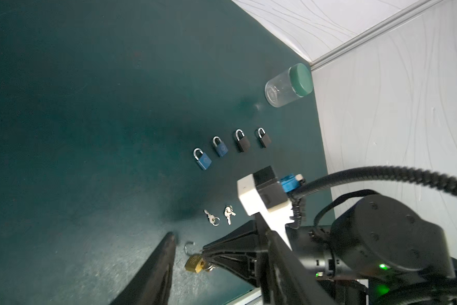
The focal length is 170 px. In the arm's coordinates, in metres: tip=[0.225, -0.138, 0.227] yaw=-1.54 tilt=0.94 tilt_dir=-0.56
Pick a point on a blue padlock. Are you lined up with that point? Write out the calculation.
Blue padlock: at (204, 161)
Spot straight below the gripper: (130, 213)
Error right in the picture: about 0.121 m
Error up in the picture: about 0.085 m
Picture right, in the arm's axes = (cos(yaw), sin(yaw)) = (cos(-1.54), sin(-1.54)) = (0.031, -1.000)
Picture up, in the arm's axes = (-sin(yaw), cos(yaw)) = (1.000, 0.031)
Move = error right * picture right + error up * picture up = 0.121 * (0.031, -1.000) + 0.085 * (1.000, 0.031) = (0.089, -0.118) m
Goal = tip + move = (0.225, -0.138) + (0.089, -0.118) = (0.314, -0.256) m
Distance to move = sqrt(0.089^2 + (-0.118)^2) = 0.148 m
Lined up (within 0.02 m)? 0.148 >= 0.02, so no
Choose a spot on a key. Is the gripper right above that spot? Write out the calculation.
Key: at (228, 211)
Spot straight below the gripper: (130, 213)
Error right in the picture: about 0.189 m
Error up in the picture: about -0.008 m
Picture right, in the arm's axes = (cos(yaw), sin(yaw)) = (cos(-1.54), sin(-1.54)) = (0.031, -1.000)
Picture up, in the arm's axes = (-sin(yaw), cos(yaw)) = (1.000, 0.031)
Move = error right * picture right + error up * picture up = 0.189 * (0.031, -1.000) + (-0.008) * (1.000, 0.031) = (-0.002, -0.189) m
Goal = tip + move = (0.225, -0.138) + (-0.002, -0.189) = (0.223, -0.327) m
Distance to move = sqrt((-0.002)^2 + (-0.189)^2) = 0.189 m
Lined up (within 0.02 m)? 0.189 >= 0.02, so no
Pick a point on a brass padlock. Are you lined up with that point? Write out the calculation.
Brass padlock: at (195, 263)
Spot straight below the gripper: (130, 213)
Error right in the picture: about 0.102 m
Error up in the picture: about -0.077 m
Picture right, in the arm's axes = (cos(yaw), sin(yaw)) = (cos(-1.54), sin(-1.54)) = (0.031, -1.000)
Picture up, in the arm's axes = (-sin(yaw), cos(yaw)) = (1.000, 0.031)
Move = error right * picture right + error up * picture up = 0.102 * (0.031, -1.000) + (-0.077) * (1.000, 0.031) = (-0.074, -0.104) m
Goal = tip + move = (0.225, -0.138) + (-0.074, -0.104) = (0.151, -0.242) m
Distance to move = sqrt((-0.074)^2 + (-0.104)^2) = 0.128 m
Lined up (within 0.02 m)? 0.128 >= 0.02, so no
